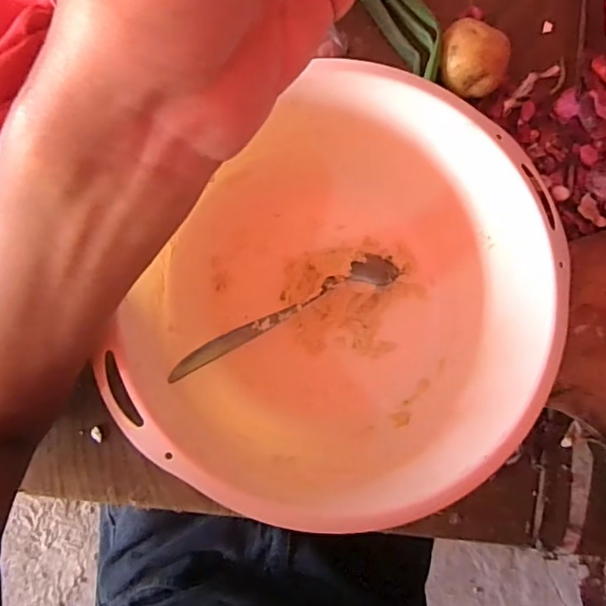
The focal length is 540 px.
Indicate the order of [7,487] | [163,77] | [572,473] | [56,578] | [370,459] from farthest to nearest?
1. [56,578]
2. [572,473]
3. [370,459]
4. [7,487]
5. [163,77]

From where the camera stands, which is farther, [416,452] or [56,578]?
[56,578]

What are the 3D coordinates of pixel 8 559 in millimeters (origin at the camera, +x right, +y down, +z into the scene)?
(-565, 493, 1046)

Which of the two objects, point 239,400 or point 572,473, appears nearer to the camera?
point 239,400

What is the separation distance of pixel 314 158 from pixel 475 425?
20.1cm

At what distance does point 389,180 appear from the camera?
14.96 inches

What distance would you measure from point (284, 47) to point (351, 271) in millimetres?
213

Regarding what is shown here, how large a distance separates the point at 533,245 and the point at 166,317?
0.716ft

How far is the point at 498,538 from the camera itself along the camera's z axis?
0.393 m

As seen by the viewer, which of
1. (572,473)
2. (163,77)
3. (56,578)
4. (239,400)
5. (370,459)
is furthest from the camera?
(56,578)

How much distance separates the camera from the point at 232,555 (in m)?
0.480

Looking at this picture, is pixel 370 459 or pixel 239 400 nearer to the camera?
pixel 370 459

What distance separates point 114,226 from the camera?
0.525ft

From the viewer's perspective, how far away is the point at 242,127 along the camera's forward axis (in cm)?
14.7

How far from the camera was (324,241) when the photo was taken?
39.1cm

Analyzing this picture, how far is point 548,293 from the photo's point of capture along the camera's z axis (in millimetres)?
303

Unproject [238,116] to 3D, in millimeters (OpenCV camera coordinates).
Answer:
(-17, -49, 143)

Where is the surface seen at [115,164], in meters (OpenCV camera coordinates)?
(-0.047, -0.035, 0.138)

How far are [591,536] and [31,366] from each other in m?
0.392

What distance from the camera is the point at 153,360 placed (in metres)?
0.297

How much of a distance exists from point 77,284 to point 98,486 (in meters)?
0.226

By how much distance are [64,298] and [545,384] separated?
0.245m

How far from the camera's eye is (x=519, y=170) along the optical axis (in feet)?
0.996
